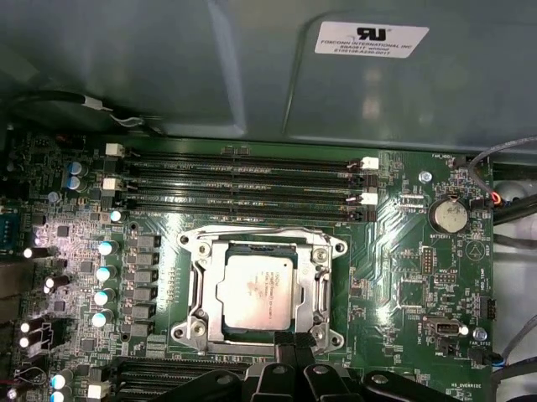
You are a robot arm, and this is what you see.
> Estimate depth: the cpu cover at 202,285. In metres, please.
Around 0.195 metres.
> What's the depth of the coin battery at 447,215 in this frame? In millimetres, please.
Around 199 millimetres.
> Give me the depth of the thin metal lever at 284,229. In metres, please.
Around 0.200 metres.
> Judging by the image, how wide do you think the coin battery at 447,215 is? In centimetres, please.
Around 2.3 centimetres.
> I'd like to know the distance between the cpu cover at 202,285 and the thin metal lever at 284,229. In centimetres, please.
Around 5.9 centimetres.
